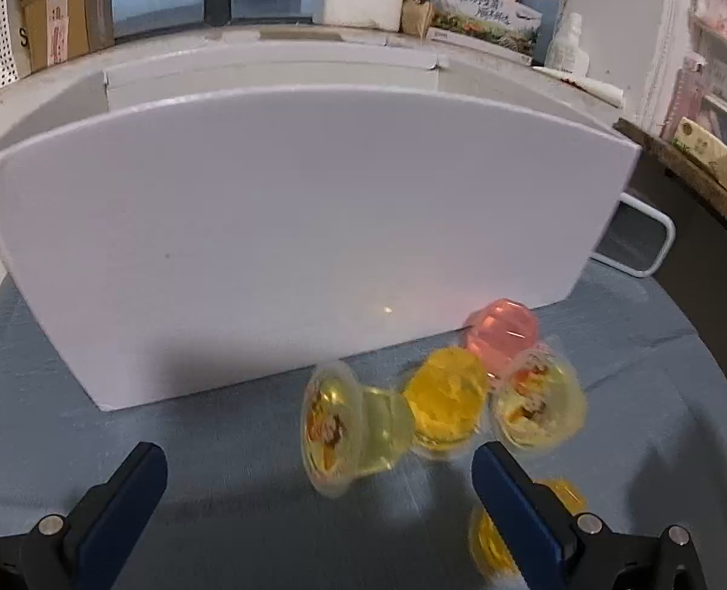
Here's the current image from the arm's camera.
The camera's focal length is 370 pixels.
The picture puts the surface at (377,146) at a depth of 0.102m.
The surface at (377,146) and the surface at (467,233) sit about 0.059m from each other.
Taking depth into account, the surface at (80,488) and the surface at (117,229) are 0.106m apart.
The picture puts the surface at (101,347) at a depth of 0.106m.
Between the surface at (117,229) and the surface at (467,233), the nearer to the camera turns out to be the surface at (117,229).
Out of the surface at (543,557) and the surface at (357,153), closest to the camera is the surface at (543,557).
